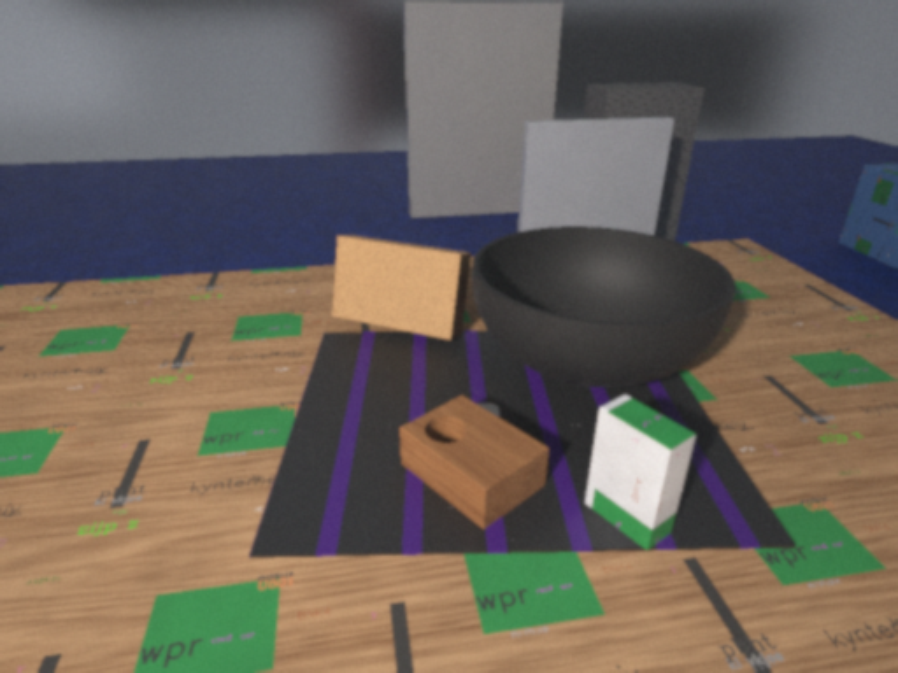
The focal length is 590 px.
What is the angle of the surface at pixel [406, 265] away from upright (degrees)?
About 17 degrees.
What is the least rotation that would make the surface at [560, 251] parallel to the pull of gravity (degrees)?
About 9 degrees.
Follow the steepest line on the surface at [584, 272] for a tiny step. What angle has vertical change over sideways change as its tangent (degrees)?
About 63 degrees.
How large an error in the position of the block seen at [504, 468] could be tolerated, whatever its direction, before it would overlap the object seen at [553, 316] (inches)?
About 2.6 in.
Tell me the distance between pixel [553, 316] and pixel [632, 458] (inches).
About 5.3 in.
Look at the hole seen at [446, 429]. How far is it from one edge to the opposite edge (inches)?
About 1.2 in.
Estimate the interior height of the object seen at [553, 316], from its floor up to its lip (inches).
About 3.5 in.
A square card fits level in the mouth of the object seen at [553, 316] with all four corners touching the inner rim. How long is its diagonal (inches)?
About 8.7 in.
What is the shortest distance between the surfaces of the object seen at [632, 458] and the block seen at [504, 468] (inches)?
About 1.2 in.
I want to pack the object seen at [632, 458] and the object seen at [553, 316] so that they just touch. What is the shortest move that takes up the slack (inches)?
About 3.0 in.
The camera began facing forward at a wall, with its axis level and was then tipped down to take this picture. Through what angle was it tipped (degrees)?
About 29 degrees.
